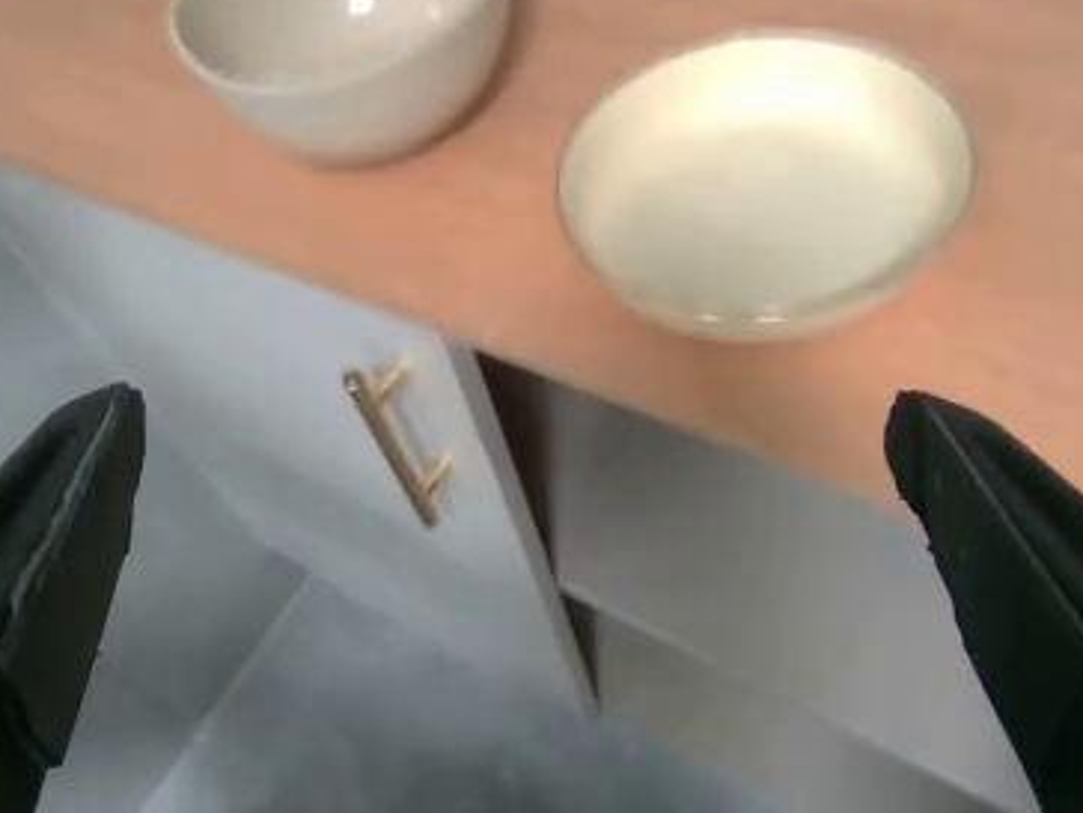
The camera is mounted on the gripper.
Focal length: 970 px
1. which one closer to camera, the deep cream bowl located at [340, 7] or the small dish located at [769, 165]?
Closer: the small dish
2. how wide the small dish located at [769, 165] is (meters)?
0.137 m
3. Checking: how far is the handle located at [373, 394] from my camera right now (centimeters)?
48.0 cm, roughly.
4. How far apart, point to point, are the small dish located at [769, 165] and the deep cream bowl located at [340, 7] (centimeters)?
Close to 22.1 cm.
